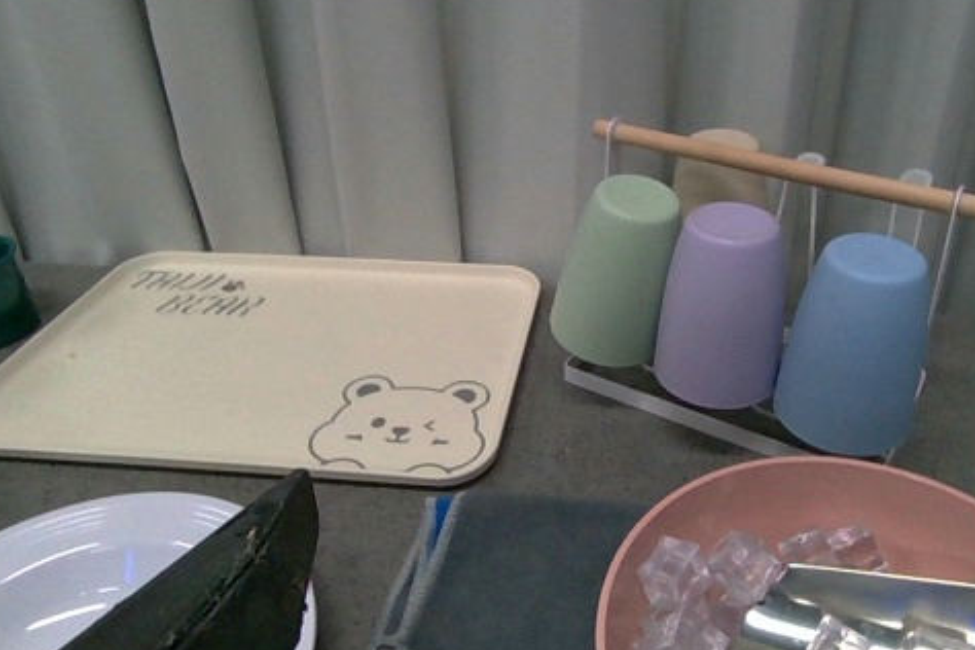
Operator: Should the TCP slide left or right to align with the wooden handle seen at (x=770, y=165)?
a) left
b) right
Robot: b)
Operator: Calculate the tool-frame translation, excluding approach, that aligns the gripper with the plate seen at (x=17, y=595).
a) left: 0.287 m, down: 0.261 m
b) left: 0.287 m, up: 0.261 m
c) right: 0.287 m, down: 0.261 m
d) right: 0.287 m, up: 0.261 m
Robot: a)
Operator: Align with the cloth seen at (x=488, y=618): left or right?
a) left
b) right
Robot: a)
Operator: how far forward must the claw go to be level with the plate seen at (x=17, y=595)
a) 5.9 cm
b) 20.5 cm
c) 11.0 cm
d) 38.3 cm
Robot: b)
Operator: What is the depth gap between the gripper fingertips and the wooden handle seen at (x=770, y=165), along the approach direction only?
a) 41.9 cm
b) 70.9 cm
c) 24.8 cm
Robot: a)
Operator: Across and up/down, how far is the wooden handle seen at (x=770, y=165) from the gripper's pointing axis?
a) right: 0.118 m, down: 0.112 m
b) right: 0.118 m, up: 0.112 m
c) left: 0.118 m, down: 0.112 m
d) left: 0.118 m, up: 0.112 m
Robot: a)
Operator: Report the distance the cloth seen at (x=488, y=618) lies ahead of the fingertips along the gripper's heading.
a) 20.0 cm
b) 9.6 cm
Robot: a)
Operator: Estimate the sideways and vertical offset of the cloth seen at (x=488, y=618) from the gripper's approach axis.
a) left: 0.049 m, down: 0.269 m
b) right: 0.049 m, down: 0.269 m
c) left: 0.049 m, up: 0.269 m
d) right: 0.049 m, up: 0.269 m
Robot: a)
